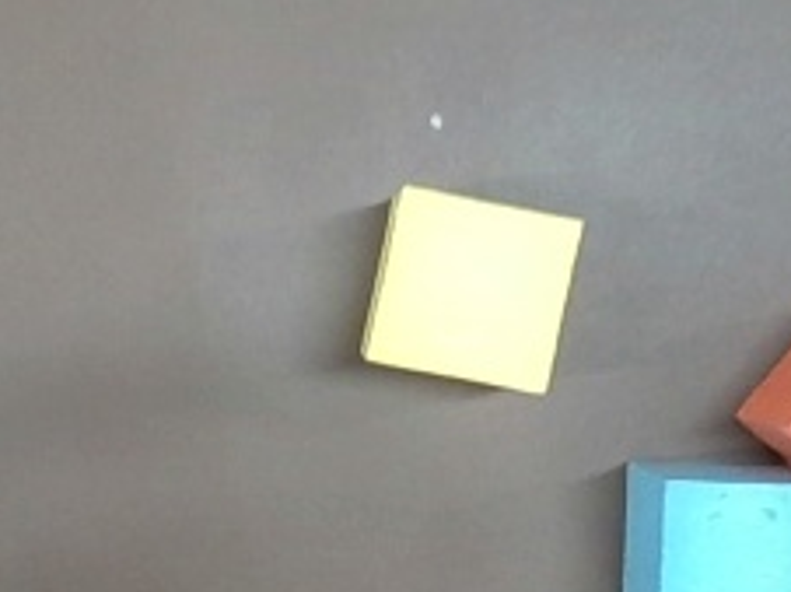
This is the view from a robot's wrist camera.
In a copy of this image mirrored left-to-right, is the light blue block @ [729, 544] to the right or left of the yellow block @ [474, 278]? Left
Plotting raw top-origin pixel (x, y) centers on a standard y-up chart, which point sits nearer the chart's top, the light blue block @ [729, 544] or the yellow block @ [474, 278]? The light blue block
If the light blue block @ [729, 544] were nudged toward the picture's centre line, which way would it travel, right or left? Left
